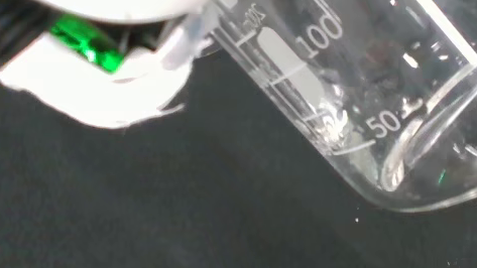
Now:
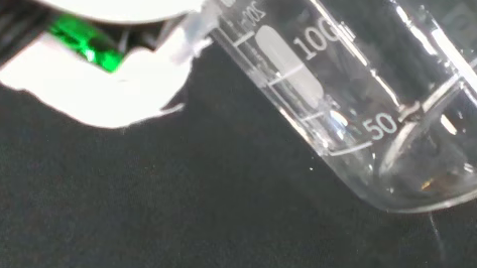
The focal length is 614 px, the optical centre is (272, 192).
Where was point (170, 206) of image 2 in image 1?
[206, 264]
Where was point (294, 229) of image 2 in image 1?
out of view
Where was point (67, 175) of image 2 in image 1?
[100, 237]
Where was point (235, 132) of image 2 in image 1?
[271, 185]
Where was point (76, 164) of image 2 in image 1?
[109, 225]
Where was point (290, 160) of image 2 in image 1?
[333, 212]
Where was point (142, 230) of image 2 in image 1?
out of view
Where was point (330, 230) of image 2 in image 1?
out of view
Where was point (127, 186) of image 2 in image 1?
[161, 246]
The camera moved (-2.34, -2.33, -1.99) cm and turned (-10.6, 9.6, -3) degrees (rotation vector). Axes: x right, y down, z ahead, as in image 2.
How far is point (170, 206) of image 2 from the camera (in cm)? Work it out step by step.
Same point in image 1: (206, 264)
Lens distortion: small
Without the rotation = (206, 264) rotated by (10.6, -9.6, 3) degrees = (98, 144)
Shift in x = 98 - 170 = -72 px
Pixels from centre = 98 - 272 = -174 px
Depth = (focal length * move right - pixels from centre * move ahead) / shift = (614 * (-2.34) - (-174) * (-1.99)) / (-72) = (-1436.76 - 346.26) / (-72) = -1783.02 / (-72) = 24.8 cm
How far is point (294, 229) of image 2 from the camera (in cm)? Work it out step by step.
Same point in image 1: out of view, so can't triangulate
Depth by eye ≈ 25.8 cm
